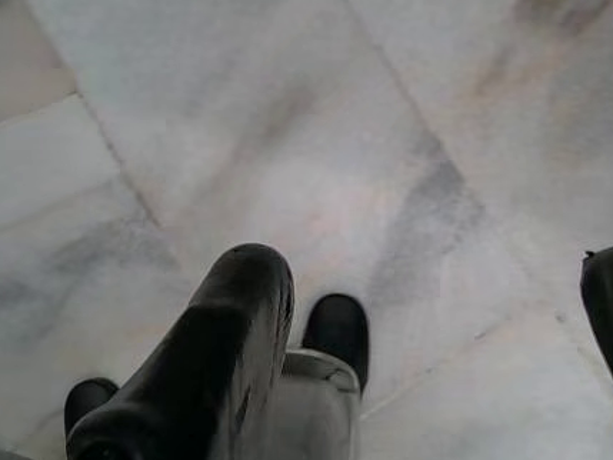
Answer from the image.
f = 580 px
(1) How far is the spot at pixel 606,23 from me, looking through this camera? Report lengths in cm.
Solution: 63.1 centimeters.
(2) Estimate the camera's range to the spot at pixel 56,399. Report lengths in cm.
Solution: 66.0 centimeters.
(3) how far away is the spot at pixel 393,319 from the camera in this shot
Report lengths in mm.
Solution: 630 millimeters.
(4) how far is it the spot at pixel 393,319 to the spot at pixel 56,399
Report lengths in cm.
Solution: 38.2 centimeters.
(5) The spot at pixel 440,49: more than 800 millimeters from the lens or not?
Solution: No.
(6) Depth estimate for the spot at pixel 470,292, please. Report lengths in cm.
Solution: 62.2 centimeters.
